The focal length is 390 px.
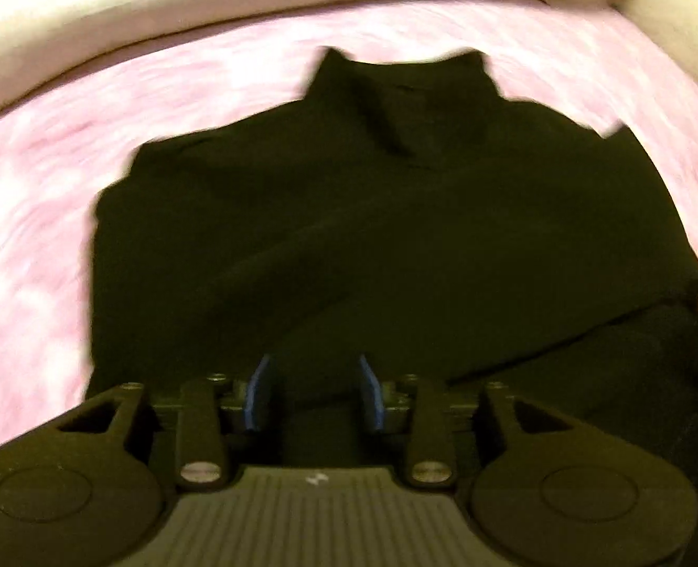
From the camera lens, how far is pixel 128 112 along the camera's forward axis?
263 millimetres

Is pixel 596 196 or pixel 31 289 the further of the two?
pixel 596 196

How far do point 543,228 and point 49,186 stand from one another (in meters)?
0.37

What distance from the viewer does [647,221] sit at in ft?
0.92

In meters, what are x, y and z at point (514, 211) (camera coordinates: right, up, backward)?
(0.120, 0.051, -0.262)

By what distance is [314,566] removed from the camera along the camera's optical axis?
41mm

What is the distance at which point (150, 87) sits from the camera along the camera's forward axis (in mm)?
277

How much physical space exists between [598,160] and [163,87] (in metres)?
0.40

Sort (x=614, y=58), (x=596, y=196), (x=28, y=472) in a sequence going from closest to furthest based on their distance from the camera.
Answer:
(x=28, y=472) → (x=596, y=196) → (x=614, y=58)

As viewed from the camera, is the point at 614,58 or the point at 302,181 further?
the point at 614,58

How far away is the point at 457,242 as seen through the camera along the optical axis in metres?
0.24

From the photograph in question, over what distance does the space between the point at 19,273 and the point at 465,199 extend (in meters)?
0.32

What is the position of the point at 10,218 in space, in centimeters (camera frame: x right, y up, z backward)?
(-25.3, 4.7, -21.0)

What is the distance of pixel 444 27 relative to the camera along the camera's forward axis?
0.39 meters

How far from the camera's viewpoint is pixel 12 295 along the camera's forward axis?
191 millimetres

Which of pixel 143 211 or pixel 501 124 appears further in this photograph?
pixel 501 124

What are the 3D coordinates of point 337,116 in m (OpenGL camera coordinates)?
(-0.007, 0.125, -0.276)

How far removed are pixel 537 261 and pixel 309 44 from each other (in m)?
0.28

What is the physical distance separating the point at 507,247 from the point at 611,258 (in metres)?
0.10

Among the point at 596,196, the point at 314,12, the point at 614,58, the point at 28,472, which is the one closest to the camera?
the point at 28,472

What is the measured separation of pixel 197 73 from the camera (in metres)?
0.29

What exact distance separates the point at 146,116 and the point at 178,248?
5.54 inches

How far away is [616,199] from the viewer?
286 mm
